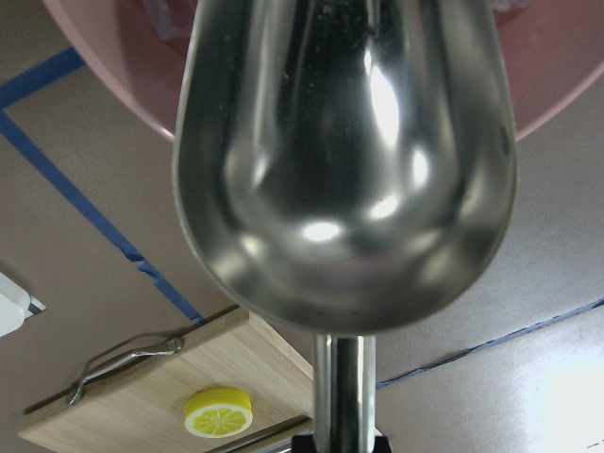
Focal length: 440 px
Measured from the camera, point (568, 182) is 32 cm away.
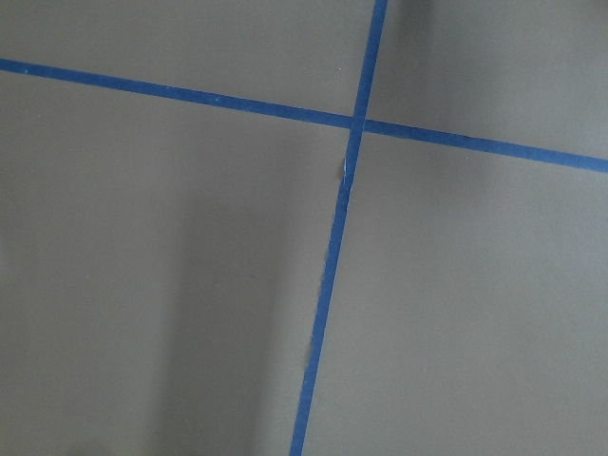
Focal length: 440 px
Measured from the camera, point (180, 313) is 37 cm away.
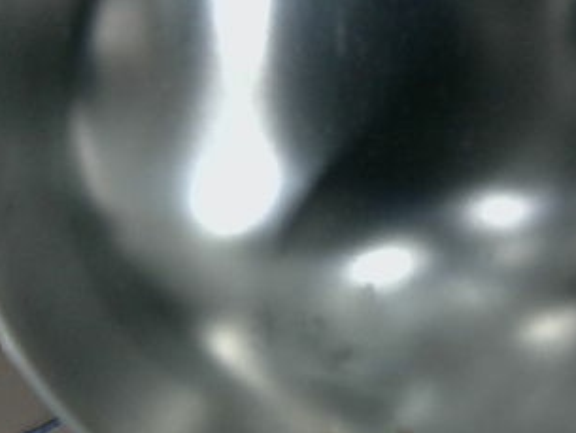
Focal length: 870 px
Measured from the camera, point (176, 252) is 12 cm away.
